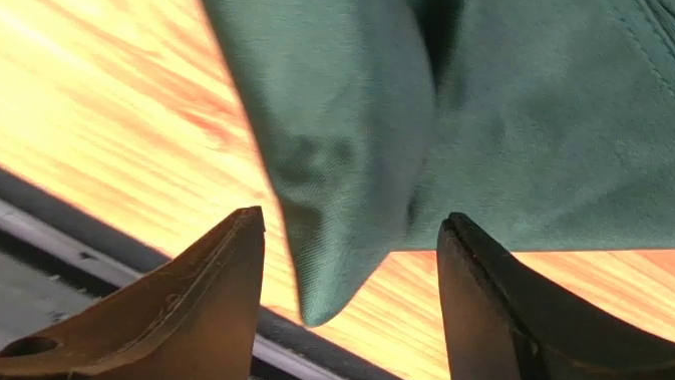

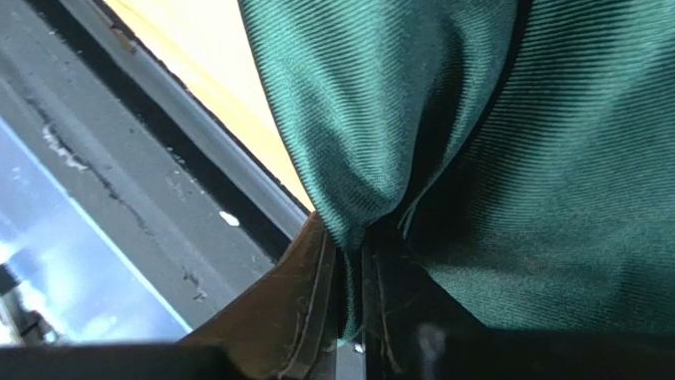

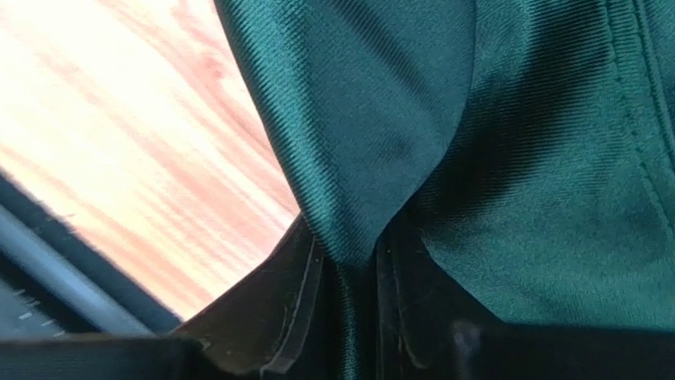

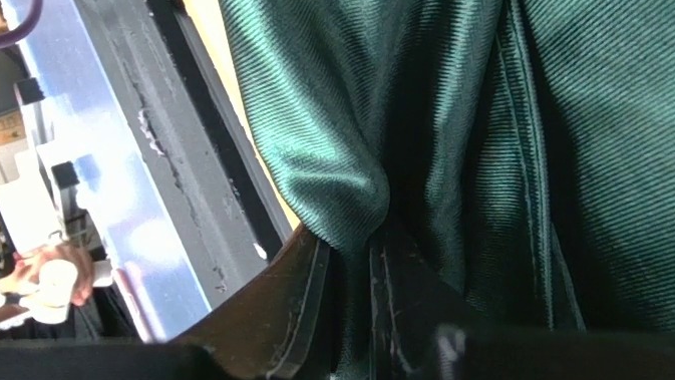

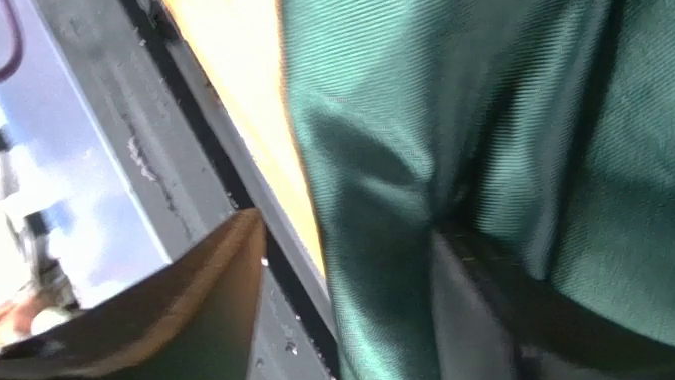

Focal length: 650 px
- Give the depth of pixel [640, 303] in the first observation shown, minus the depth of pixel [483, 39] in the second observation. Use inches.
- 5 inches
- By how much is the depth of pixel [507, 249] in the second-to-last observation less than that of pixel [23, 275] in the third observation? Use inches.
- 4 inches
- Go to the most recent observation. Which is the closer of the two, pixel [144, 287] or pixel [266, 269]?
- pixel [144, 287]
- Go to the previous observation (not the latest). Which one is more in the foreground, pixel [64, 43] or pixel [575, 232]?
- pixel [575, 232]
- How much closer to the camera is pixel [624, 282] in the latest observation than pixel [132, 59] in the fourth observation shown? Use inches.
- 8 inches
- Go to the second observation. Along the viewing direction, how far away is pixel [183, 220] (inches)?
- 10 inches
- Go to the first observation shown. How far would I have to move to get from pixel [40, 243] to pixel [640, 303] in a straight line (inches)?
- 8 inches
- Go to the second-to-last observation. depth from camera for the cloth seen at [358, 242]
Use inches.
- 5 inches
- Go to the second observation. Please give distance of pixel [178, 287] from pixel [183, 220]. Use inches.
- 2 inches
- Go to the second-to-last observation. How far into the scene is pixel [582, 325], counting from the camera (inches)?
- 4 inches
